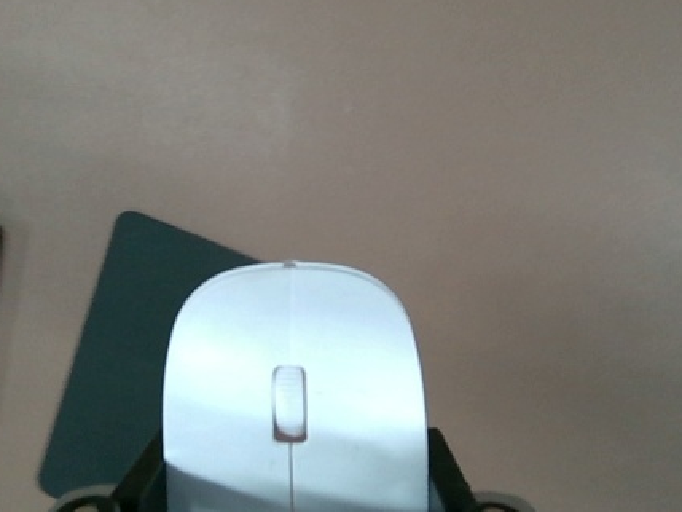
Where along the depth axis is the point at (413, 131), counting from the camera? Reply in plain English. Estimated at 36.0 centimeters.
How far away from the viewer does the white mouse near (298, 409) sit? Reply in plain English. Somewhere near 13.3 centimeters.
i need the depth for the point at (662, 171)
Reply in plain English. About 34.5 centimeters.
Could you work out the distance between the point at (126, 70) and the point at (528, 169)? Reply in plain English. 25.0 centimeters
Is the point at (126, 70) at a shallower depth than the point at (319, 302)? Nope.
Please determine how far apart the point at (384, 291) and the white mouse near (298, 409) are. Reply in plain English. Straight line: 3.2 centimeters.
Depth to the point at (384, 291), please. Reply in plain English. Looks like 13.8 centimeters.
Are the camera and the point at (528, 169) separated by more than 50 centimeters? Nope.
